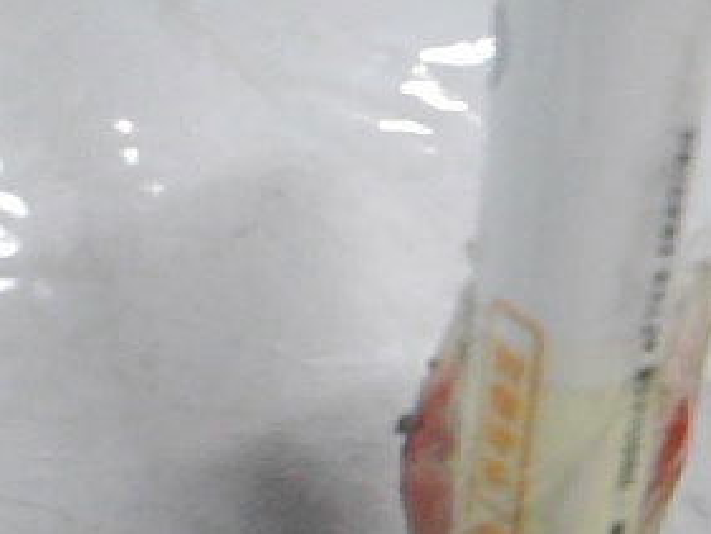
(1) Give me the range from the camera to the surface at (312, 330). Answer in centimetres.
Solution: 14 centimetres.
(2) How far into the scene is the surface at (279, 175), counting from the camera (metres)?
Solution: 0.14 metres.
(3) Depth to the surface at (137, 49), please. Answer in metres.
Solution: 0.13 metres.
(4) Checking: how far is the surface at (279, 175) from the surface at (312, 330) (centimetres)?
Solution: 2 centimetres.
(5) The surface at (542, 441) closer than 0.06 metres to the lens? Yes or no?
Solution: No.
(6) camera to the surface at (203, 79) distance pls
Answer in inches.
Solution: 5 inches.
